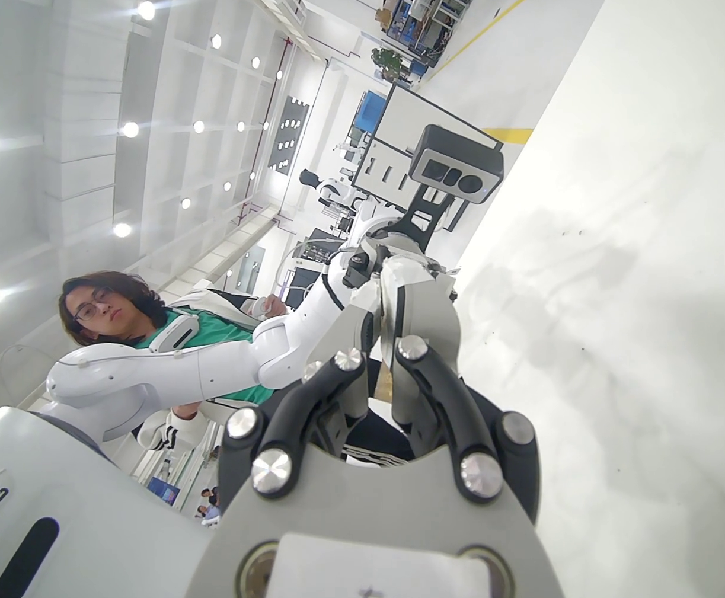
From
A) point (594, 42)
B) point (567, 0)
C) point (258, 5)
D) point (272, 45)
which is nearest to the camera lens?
point (594, 42)

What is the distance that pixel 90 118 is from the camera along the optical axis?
2518mm

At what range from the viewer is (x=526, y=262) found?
0.36 meters

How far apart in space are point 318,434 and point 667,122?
389 millimetres

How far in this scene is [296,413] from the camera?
76 mm

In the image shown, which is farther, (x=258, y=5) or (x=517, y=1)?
(x=258, y=5)

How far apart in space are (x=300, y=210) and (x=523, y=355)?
19.603 ft

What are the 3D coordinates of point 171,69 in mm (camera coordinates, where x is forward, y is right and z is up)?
(3078, -2324, 2782)

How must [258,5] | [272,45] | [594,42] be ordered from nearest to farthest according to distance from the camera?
[594,42] → [258,5] → [272,45]

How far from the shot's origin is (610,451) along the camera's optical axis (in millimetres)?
212

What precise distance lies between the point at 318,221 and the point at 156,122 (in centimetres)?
311.4

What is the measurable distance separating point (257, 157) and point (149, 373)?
6180 mm

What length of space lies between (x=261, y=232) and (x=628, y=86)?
6.17 metres

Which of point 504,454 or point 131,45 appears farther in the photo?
point 131,45

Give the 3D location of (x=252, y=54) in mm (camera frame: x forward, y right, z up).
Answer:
(4285, -1831, 4066)

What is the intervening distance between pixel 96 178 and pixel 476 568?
14.298 ft

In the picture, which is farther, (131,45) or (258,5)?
(258,5)

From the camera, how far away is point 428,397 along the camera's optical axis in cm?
8.0

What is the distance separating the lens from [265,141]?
545.4 centimetres

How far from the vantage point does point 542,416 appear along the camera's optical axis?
280mm

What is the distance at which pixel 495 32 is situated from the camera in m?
2.66

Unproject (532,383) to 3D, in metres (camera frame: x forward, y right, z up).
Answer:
(0.303, 0.183, -0.090)

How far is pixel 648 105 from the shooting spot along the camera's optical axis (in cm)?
25.1
